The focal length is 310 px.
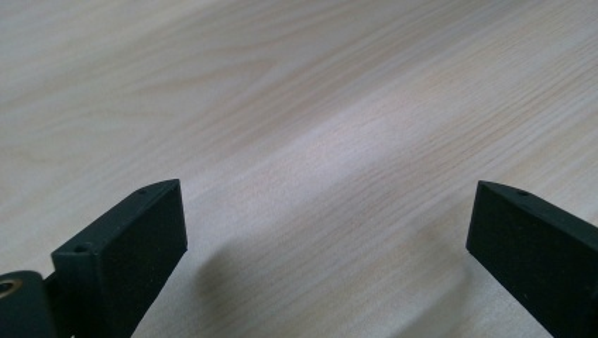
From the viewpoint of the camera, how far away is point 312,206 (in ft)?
0.439

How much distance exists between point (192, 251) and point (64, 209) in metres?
0.067

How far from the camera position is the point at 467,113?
15.6cm

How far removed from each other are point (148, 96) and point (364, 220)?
13.7 centimetres

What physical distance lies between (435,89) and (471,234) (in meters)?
0.097

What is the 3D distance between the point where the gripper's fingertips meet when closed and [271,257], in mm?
36

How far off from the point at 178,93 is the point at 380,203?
4.93 inches

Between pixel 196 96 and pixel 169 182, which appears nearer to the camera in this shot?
pixel 169 182

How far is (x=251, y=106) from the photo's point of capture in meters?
0.165

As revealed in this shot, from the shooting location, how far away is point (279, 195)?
0.138 m

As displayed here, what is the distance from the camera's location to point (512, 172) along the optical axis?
0.450 feet

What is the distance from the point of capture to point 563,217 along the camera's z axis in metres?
0.070

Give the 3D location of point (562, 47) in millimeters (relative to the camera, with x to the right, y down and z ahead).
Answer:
(154, -72, 178)

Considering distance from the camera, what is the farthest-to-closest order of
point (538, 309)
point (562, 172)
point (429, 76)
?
point (429, 76) > point (562, 172) > point (538, 309)

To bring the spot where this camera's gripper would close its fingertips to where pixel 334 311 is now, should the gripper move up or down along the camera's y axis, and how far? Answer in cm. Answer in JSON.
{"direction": "down", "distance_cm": 4.5}

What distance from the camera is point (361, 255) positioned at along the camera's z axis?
122mm

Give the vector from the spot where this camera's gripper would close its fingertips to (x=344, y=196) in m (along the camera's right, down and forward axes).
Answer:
(0.011, 0.005, 0.022)

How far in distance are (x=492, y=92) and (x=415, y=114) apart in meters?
0.046

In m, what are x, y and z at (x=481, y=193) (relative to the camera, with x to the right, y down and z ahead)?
(0.053, 0.007, 0.089)

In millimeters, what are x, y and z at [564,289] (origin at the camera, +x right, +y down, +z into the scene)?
(58, 26, 66)

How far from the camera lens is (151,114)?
0.545 feet

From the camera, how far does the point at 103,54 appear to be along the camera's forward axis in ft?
0.640

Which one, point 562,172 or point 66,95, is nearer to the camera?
point 562,172

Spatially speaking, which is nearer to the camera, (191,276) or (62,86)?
(191,276)

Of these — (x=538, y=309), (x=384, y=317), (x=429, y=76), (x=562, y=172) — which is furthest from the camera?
(x=429, y=76)

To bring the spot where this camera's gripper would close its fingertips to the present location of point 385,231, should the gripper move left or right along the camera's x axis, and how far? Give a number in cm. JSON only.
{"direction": "right", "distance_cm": 2.6}

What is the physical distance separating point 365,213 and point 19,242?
0.151 m
